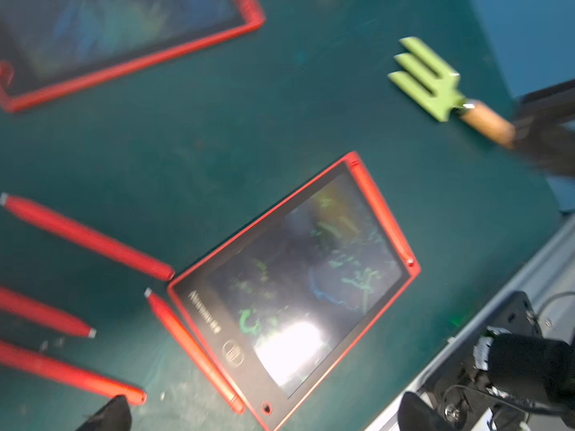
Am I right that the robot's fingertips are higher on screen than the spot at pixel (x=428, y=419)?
Yes
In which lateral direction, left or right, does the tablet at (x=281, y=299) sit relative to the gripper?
Right
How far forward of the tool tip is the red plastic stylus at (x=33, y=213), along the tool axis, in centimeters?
Around 10.9 cm
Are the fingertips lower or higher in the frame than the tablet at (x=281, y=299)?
Lower
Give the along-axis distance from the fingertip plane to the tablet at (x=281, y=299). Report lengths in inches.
Around 5.1 in
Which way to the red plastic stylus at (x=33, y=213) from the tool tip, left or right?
Left
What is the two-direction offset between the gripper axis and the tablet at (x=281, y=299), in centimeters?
Right: 1.5 cm / down: 5.8 cm
